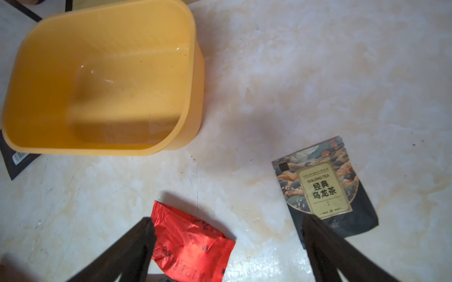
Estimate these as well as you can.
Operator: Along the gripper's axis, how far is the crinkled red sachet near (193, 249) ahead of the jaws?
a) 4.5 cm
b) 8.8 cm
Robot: a)
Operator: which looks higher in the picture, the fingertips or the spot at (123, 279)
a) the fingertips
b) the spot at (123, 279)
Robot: a)
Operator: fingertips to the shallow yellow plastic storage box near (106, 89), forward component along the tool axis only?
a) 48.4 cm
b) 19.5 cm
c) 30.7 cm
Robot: b)
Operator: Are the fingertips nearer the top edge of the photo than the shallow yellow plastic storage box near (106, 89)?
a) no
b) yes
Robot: a)
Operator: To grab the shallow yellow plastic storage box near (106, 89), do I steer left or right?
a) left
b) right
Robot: a)
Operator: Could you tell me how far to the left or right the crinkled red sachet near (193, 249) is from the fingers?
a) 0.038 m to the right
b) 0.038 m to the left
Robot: b)
